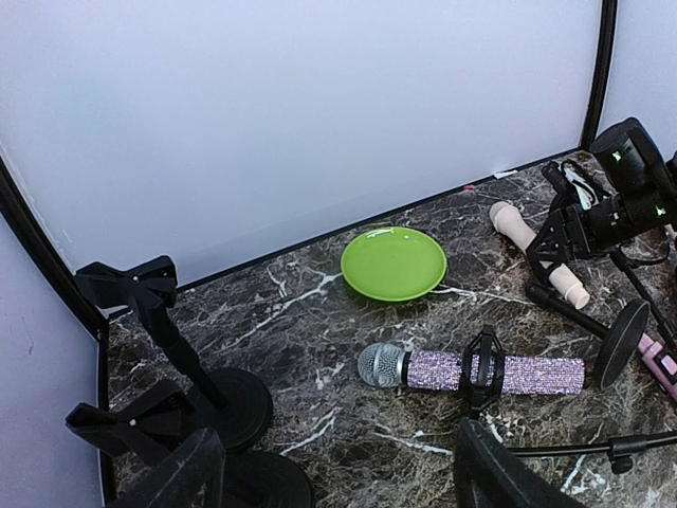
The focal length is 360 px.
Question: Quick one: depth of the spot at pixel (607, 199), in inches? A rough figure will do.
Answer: About 13 in from the camera.

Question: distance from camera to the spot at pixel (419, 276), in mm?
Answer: I'd estimate 499 mm.

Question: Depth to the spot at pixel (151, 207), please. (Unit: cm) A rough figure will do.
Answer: It's about 48 cm away.

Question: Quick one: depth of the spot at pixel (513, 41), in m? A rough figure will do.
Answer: I'd say 0.54 m.

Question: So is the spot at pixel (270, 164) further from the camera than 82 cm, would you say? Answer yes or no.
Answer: No

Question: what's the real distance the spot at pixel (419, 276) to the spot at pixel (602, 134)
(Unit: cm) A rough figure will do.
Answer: 31 cm or so.

